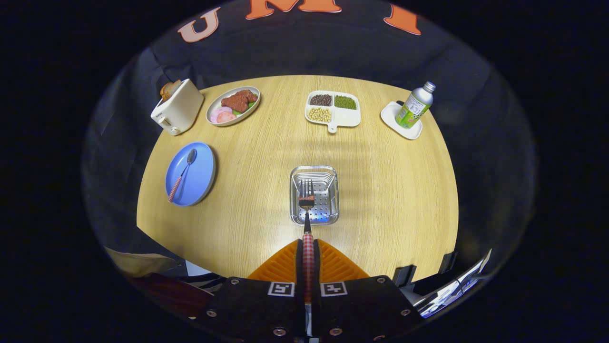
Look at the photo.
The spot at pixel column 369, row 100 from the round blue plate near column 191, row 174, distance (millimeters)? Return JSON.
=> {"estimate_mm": 603}
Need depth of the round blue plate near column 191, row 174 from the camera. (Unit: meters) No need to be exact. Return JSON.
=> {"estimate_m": 0.35}
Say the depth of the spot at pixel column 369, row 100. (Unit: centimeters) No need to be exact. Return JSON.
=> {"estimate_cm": 42}
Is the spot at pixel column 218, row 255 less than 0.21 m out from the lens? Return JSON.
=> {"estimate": false}
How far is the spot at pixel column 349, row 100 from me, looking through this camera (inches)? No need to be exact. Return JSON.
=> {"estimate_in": 16}
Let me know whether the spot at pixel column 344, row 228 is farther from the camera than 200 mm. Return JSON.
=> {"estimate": true}
